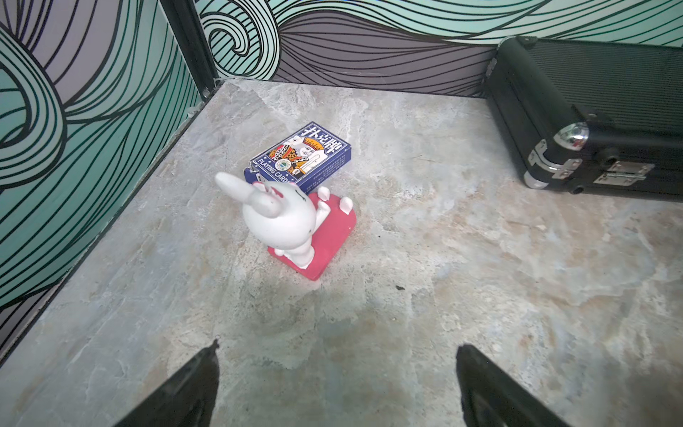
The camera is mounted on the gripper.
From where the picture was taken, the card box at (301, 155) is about 25.3 centimeters away.
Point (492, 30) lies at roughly 32.1 centimeters from the camera.
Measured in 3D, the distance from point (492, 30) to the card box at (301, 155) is 31.0 centimeters.
